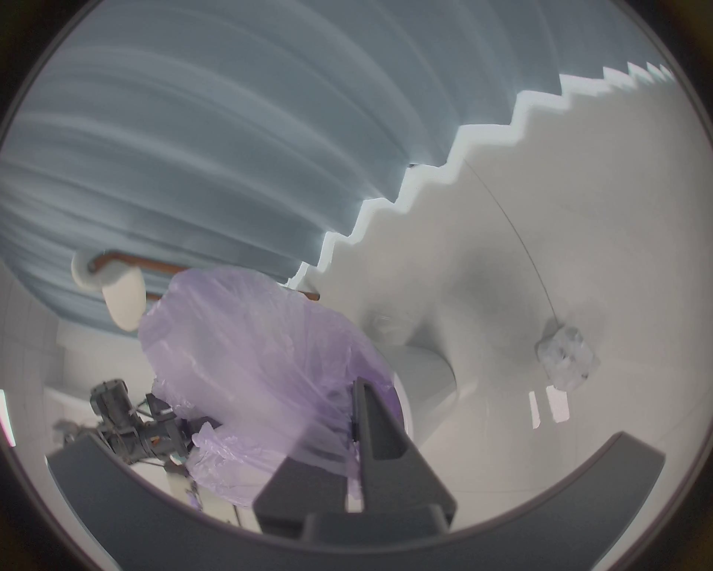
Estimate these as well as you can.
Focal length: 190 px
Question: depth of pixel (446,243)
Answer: 406mm

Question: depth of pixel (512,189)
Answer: 308mm

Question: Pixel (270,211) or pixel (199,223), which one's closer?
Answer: pixel (199,223)

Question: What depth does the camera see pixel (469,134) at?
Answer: 381mm

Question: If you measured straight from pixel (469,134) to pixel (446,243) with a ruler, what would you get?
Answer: 323mm

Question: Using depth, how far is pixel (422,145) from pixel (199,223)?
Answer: 620mm

